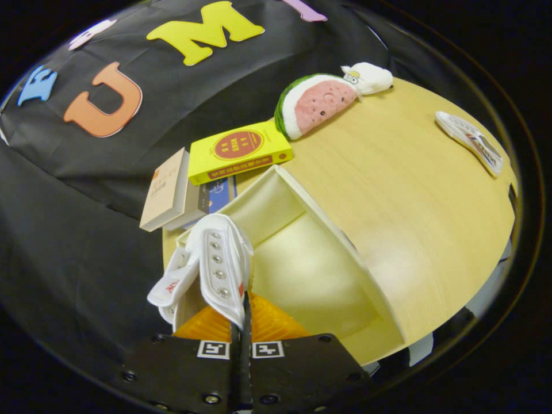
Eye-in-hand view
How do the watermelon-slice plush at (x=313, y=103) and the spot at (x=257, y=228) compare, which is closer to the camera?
That would be the spot at (x=257, y=228).

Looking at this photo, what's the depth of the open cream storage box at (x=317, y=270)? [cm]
Close to 28.7 centimetres.

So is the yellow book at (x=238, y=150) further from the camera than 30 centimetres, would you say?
Yes

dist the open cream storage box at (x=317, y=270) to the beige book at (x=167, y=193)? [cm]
Around 40.5 centimetres.

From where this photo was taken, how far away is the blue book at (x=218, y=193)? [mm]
It's roughly 457 millimetres from the lens.

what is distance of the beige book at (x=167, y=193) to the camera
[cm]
Looks like 41.6 centimetres.

